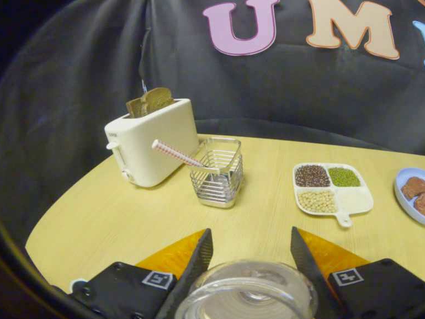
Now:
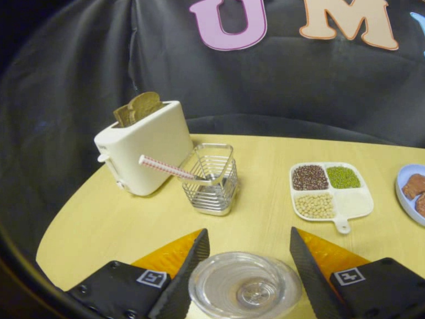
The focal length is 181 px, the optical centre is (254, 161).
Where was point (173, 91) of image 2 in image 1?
[181, 92]
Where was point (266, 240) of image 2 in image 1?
[269, 235]
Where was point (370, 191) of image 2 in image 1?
[370, 190]
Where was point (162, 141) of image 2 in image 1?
[171, 135]
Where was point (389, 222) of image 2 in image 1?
[389, 219]
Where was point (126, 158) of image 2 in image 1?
[134, 147]
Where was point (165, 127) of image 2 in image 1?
[175, 122]
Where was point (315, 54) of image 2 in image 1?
[320, 62]
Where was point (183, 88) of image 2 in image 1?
[191, 89]
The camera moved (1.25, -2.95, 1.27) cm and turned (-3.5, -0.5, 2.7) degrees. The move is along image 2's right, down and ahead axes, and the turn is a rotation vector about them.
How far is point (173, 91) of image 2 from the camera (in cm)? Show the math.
In image 1: (181, 92)
Lens distortion: too large to triangulate
Estimated depth ≈ 68.2 cm
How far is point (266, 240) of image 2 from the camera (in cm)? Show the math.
In image 1: (269, 235)
Lens distortion: too large to triangulate
Estimated depth ≈ 25.0 cm
